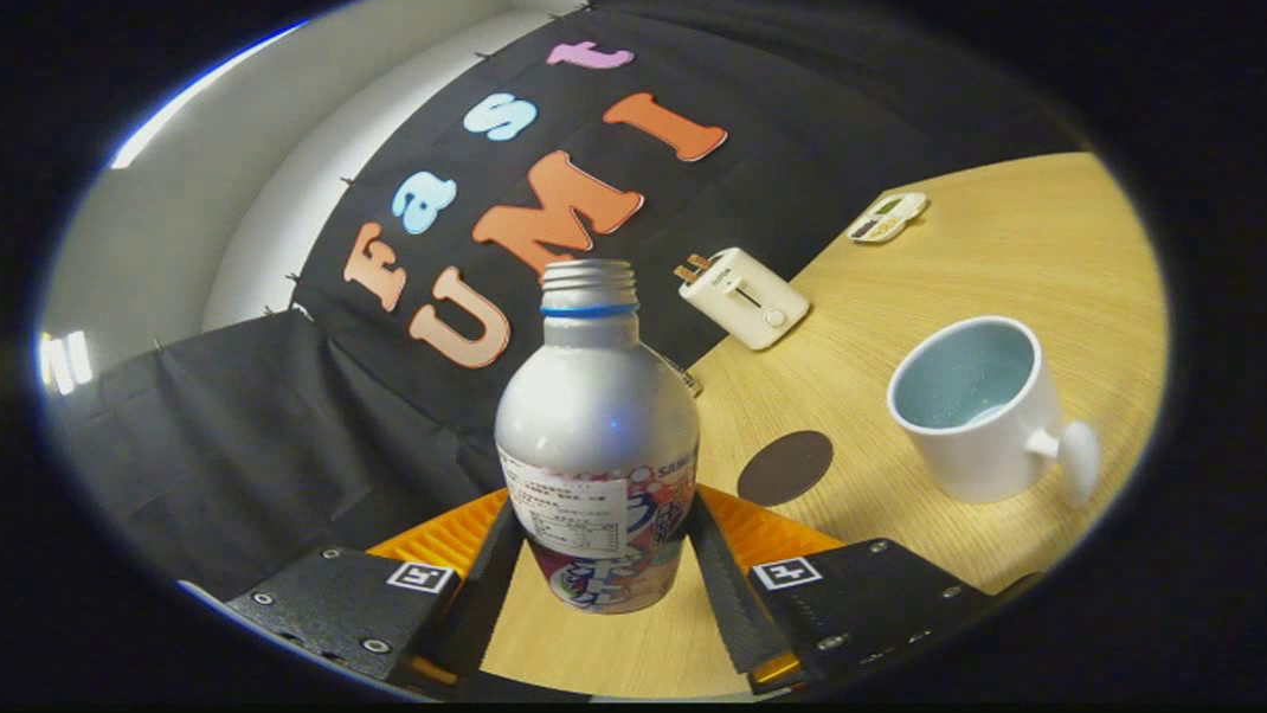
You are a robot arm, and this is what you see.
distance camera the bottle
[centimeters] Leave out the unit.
9.4
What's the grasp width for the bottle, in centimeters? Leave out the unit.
5.8
